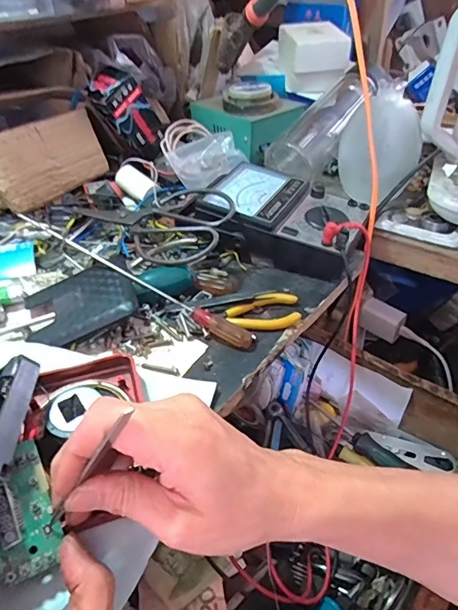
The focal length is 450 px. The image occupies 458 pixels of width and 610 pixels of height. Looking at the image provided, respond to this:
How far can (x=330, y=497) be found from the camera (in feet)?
0.864

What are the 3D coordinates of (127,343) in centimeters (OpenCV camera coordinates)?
(-8.6, 3.3, 38.6)

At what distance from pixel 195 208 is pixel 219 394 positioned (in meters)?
0.206

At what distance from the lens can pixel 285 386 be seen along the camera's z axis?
1.760 feet

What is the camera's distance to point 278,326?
401 mm

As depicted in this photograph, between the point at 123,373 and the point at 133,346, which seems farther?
the point at 133,346

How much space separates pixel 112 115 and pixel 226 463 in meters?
0.450

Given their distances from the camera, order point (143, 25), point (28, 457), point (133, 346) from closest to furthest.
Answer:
point (28, 457)
point (133, 346)
point (143, 25)

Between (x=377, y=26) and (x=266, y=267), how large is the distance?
69.3cm

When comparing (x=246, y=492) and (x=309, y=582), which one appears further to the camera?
(x=309, y=582)

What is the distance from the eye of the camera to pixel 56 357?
14.42 inches

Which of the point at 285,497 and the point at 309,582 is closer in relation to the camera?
the point at 285,497

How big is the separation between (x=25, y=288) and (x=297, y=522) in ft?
1.080

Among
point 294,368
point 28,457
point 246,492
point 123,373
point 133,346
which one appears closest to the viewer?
point 246,492

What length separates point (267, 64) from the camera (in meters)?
0.785

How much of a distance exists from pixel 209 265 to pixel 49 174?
230mm

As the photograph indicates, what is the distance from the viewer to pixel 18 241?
19.27 inches

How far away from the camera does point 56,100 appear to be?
0.600 metres

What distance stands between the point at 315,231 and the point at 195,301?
13.9cm

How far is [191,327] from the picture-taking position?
0.401 m

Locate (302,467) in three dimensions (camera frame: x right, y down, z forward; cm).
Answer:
(4.5, 9.9, 27.7)

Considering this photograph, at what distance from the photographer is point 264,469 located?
0.258 m

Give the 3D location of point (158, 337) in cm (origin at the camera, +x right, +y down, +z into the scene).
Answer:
(-6.1, 2.9, 39.6)
